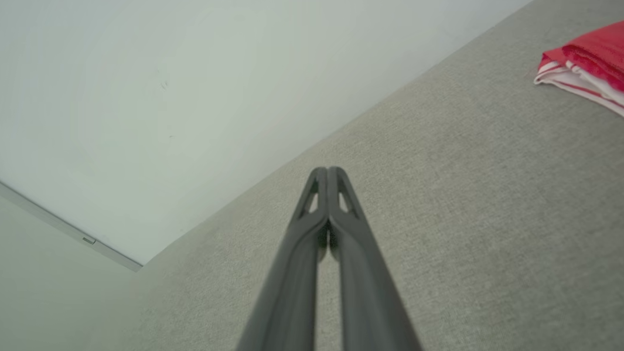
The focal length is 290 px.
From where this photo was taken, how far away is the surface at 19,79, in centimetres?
66.9 centimetres
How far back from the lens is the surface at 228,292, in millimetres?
343 millimetres
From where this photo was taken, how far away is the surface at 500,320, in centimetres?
15.5 centimetres
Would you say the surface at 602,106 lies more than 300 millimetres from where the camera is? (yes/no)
no
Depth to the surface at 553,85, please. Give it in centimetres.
22.8 centimetres
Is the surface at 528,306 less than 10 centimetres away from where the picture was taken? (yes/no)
no
